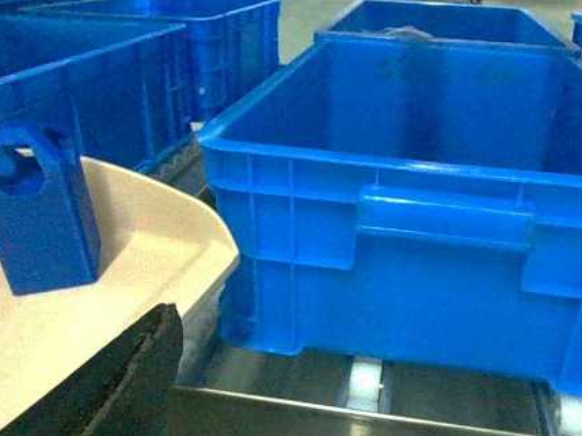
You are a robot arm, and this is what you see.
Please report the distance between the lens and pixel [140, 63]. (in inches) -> 26.8
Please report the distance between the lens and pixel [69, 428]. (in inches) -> 2.8
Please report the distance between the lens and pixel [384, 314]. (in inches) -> 14.6
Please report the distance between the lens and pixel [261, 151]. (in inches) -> 13.0
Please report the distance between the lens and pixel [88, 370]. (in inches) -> 3.3
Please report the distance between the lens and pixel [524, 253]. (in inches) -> 12.6
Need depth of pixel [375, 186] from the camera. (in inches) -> 12.6
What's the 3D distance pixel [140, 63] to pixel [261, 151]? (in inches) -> 16.4
